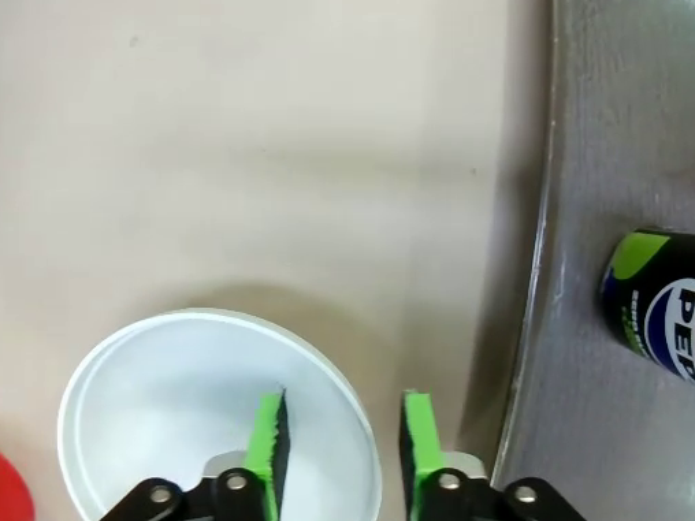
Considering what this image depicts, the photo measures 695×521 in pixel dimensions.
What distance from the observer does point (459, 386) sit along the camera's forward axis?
19.1 cm

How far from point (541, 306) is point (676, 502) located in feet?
0.463

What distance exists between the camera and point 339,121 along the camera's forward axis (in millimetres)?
181

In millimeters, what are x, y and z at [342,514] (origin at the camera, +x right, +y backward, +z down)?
(-1, -162, 91)

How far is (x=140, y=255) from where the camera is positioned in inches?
7.34

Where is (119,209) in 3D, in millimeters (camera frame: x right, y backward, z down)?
(-91, -185, -21)

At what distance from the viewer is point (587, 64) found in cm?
17.5

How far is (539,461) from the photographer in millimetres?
190

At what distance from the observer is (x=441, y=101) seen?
0.181 m

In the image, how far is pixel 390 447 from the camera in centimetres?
19.4

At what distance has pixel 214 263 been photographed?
187 mm

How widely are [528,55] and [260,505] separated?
0.597 ft

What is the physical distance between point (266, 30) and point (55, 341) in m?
0.158

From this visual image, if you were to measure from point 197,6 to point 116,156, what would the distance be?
6.9 cm

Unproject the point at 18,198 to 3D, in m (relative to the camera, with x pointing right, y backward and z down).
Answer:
(-0.144, -0.184, -0.029)

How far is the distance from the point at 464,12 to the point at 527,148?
0.195 feet

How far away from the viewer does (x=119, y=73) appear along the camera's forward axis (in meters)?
0.179

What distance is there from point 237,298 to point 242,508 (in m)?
0.109
